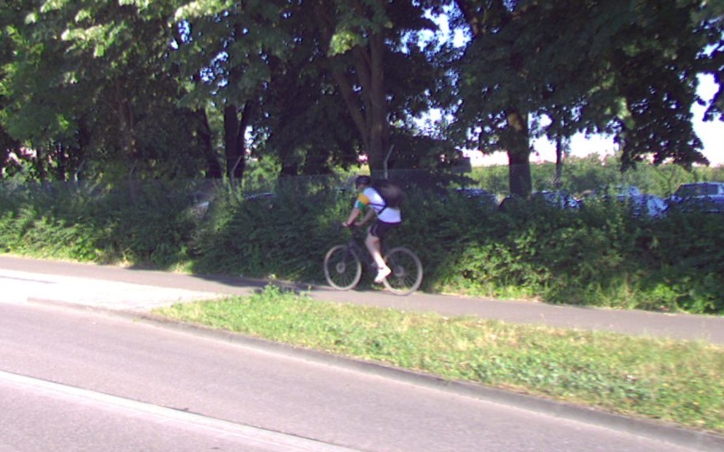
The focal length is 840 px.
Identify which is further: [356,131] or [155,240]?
[356,131]

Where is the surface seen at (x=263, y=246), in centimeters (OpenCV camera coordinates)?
(-188, 37, 1574)

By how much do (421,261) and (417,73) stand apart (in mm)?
6330

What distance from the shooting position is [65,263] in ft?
58.6

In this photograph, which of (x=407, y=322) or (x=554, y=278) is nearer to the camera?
(x=407, y=322)

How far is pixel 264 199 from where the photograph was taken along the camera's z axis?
1590 centimetres

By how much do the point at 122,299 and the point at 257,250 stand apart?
3.96 meters

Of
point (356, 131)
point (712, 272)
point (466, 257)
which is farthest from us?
point (356, 131)

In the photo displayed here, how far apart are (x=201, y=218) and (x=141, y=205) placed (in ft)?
4.31

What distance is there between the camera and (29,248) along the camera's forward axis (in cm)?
1983

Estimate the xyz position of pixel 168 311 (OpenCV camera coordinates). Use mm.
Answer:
(-2460, 1057, 10526)

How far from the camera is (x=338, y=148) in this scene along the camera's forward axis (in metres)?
17.9

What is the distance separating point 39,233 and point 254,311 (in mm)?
10831

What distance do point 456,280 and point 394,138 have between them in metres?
6.56

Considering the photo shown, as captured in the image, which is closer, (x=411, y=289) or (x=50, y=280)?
(x=411, y=289)

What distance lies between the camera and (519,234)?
1277 cm

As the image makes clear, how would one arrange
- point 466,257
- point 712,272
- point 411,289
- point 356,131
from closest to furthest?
point 712,272 → point 411,289 → point 466,257 → point 356,131

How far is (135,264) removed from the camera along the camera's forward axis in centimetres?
1731

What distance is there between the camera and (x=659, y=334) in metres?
9.02

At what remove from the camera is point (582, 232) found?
1199cm

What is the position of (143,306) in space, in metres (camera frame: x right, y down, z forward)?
(-2.96, 1.06, 11.15)

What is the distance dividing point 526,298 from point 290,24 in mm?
7143

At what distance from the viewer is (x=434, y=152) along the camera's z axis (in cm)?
1430
